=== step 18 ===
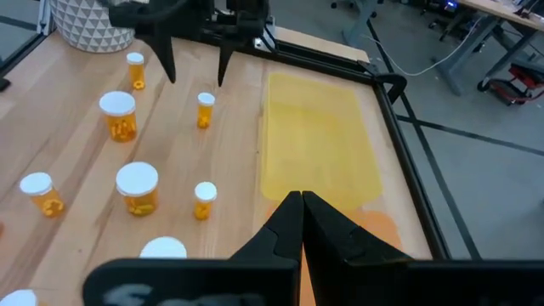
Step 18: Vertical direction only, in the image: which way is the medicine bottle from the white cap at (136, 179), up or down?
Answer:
Up
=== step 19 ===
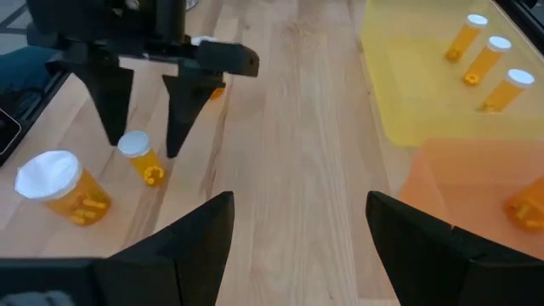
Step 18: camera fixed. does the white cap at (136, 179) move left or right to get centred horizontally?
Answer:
Right
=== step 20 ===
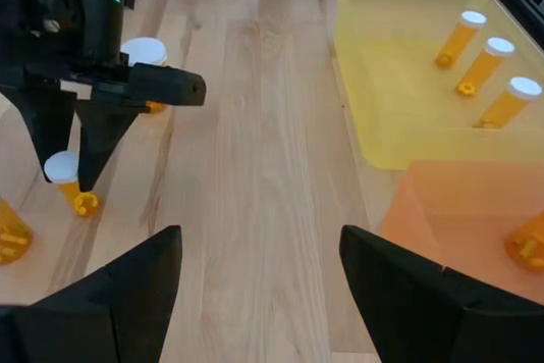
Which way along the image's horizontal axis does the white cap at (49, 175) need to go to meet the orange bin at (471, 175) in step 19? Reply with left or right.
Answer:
Right
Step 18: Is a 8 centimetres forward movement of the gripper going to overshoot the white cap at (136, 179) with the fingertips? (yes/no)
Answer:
No
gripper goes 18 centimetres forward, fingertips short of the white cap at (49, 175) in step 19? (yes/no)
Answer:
No
